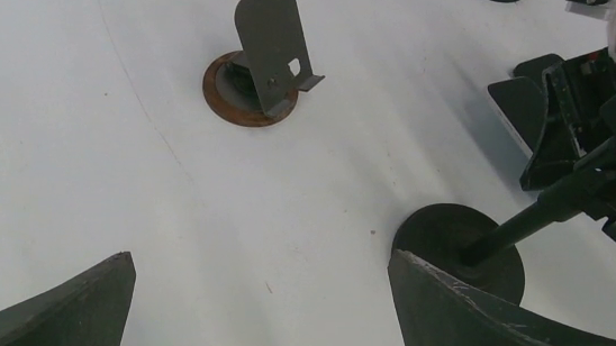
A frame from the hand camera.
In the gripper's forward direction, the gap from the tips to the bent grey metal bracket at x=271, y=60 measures 0.244 meters.
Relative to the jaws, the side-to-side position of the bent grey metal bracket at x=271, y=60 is 0.007 meters right.
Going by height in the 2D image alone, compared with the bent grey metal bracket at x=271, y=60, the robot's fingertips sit lower.
